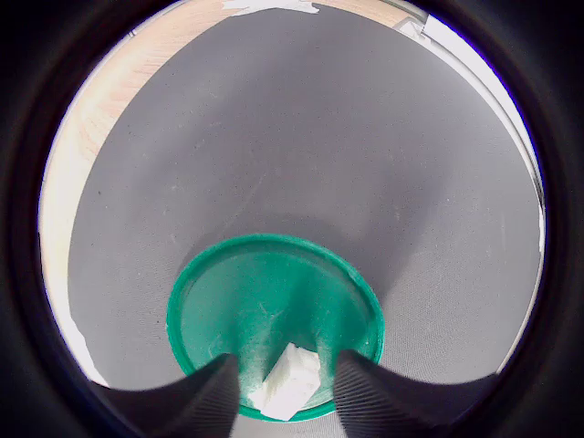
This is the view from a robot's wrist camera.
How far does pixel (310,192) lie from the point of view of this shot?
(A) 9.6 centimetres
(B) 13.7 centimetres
A

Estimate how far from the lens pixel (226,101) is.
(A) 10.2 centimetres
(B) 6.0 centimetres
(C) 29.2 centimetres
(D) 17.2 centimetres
A

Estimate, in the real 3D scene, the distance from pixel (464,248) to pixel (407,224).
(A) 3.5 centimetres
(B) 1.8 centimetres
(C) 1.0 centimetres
A

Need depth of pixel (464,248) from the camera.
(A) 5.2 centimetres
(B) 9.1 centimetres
B

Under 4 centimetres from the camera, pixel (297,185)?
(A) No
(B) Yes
A

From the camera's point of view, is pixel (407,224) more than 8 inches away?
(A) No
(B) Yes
A

